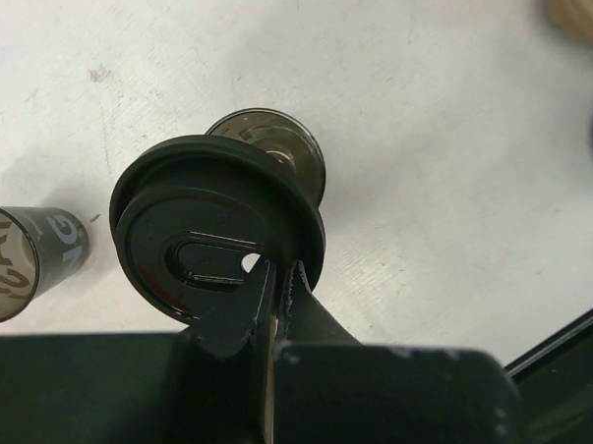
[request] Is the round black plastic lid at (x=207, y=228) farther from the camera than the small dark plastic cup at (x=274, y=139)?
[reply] no
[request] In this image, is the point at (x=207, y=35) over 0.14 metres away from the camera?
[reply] yes
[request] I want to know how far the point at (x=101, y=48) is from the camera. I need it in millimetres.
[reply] The depth is 336 millimetres.
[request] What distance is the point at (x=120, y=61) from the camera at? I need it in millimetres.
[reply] About 337 millimetres.
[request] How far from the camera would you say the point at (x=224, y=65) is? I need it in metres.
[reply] Looks like 0.334 metres.
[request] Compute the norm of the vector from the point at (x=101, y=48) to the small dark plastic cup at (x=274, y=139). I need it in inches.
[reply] That's roughly 8.1 inches.
